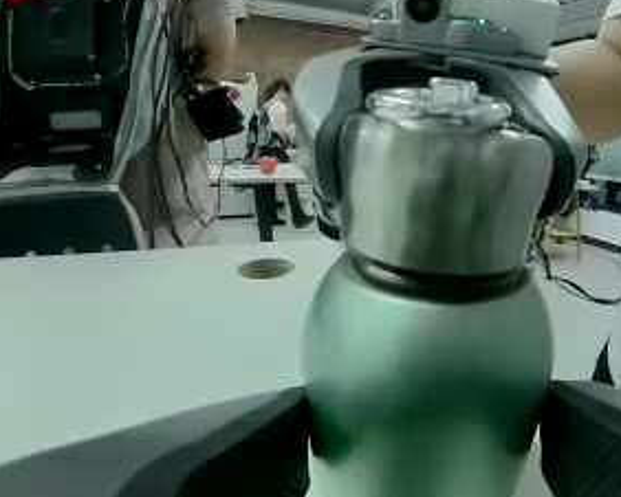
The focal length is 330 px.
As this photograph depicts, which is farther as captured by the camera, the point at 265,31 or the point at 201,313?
the point at 265,31

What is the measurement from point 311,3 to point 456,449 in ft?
15.744

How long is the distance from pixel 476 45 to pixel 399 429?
0.511ft

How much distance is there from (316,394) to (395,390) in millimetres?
23

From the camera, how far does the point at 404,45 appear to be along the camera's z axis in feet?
0.442

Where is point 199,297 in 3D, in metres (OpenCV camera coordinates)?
(-0.098, 0.043, 0.302)

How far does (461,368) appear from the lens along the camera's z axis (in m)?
0.058

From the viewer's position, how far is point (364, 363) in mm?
66

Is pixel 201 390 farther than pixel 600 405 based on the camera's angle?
Yes

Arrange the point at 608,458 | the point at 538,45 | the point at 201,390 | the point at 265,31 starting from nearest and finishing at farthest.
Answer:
1. the point at 608,458
2. the point at 538,45
3. the point at 201,390
4. the point at 265,31

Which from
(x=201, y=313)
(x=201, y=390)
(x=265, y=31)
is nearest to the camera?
(x=201, y=390)

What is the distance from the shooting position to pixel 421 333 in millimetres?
60

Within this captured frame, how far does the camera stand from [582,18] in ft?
8.162

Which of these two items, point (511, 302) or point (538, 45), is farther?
point (538, 45)

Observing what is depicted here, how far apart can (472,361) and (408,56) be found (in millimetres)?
131

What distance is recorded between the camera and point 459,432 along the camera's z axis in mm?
61

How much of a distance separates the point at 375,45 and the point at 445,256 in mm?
129

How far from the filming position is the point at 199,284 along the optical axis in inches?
12.88

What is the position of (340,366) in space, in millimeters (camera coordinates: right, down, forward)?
(6, 25, 70)

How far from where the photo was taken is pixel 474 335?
5.8 cm

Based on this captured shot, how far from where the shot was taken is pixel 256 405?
79mm

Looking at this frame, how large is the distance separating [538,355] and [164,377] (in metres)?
0.209

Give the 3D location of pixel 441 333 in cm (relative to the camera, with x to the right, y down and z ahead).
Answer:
(2.4, 1.7, 5.9)
